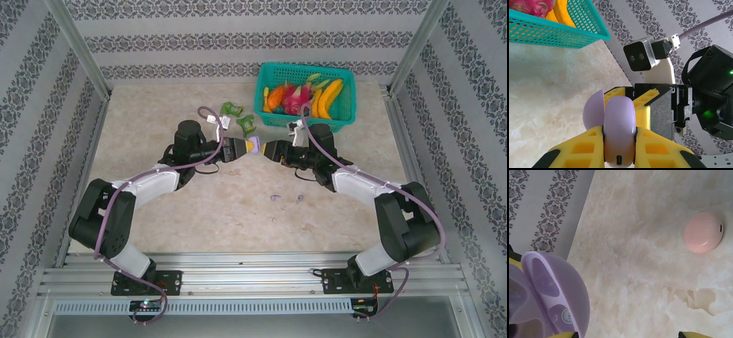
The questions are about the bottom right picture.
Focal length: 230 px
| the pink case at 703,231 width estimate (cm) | 5 |
